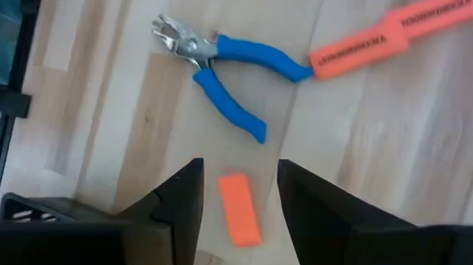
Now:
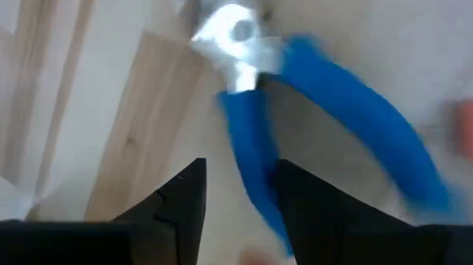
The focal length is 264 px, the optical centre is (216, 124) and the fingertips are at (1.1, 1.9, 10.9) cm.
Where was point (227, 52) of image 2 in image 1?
[190, 52]
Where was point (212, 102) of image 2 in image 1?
[192, 82]
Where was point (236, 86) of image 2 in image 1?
[201, 65]
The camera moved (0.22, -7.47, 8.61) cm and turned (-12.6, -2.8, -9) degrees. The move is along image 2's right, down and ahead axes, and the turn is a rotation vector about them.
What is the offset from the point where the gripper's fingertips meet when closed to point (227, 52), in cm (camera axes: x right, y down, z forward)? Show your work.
Match in image 1: (190, 52)
Lens distortion: small
Without the rotation = (190, 52) rotated by (12.6, 2.8, 9) degrees = (219, -18)
Shift in y = -18 − 52 = -70 px
Pixels from centre = -18 − 124 = -142 px
Depth = (focal length × move down − pixels from centre × move ahead) ÷ shift = (264 × (-7.47) − (-142) × 8.61) ÷ (-70) = (-1972.08 − (-1222.62)) ÷ (-70) = -749.46 ÷ (-70) = 10.7 cm
Right of the camera = (x − centre x) × depth ÷ focal length = (227 − 216) × 10.7 ÷ 264 = 0.4 cm
Down from the camera = (y − centre y) × depth ÷ focal length = (52 − 124) × 10.7 ÷ 264 = -2.9 cm
From the fingertips = (right, down, depth) − fingertips = (0.4, -2.9, 10.7) − (1.1, 1.9, 10.9) = (-0.7, -4.8, -0.2) cm
Would closing now pinch that exact spot? no
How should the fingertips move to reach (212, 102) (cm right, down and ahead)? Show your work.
Match in image 1: (192, 82)
Lens distortion: small
Without the rotation = (192, 82) rotated by (12.6, 2.8, 9) degrees = (216, 17)
Shift in y = 17 − 102 = -85 px
Pixels from centre = 17 − 124 = -107 px
Depth = (focal length × move down − pixels from centre × move ahead) ÷ shift = (264 × (-7.47) − (-107) × 8.61) ÷ (-85) = (-1972.08 − (-921.27)) ÷ (-85) = -1050.81 ÷ (-85) = 12.4 cm
Right of the camera = (x − centre x) × depth ÷ focal length = (212 − 216) × 12.4 ÷ 264 = -0.2 cm
Down from the camera = (y − centre y) × depth ÷ focal length = (102 − 124) × 12.4 ÷ 264 = -1.0 cm
From the fingertips = (right, down, depth) − fingertips = (-0.2, -1.0, 12.4) − (1.1, 1.9, 10.9) = (-1.3, -2.9, 1.5) cm
Would closing now pinch that exact spot? no
